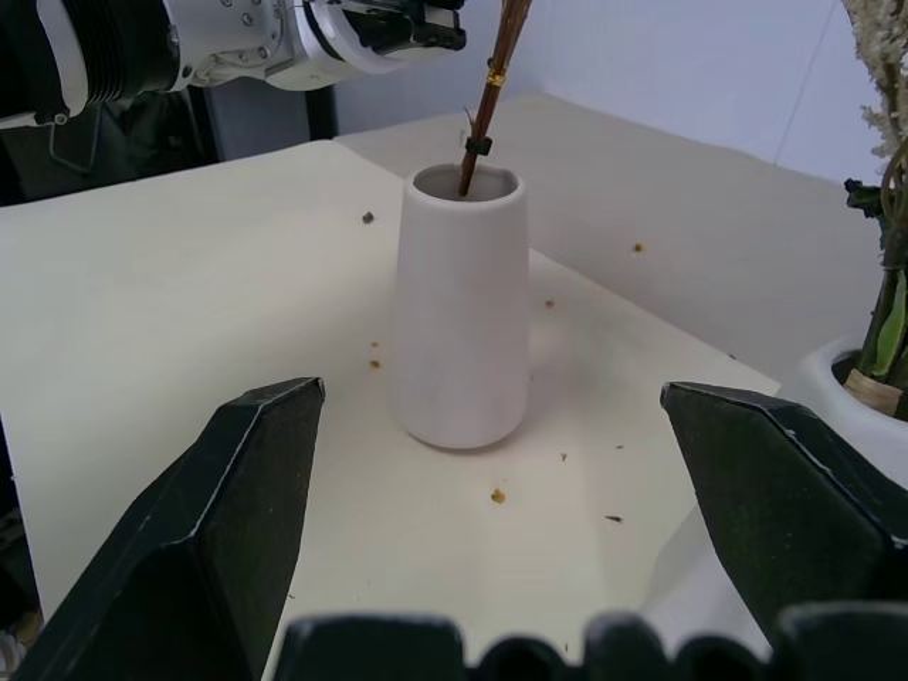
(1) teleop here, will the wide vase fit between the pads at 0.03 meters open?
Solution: No
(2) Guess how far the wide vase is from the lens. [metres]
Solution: 0.255 meters
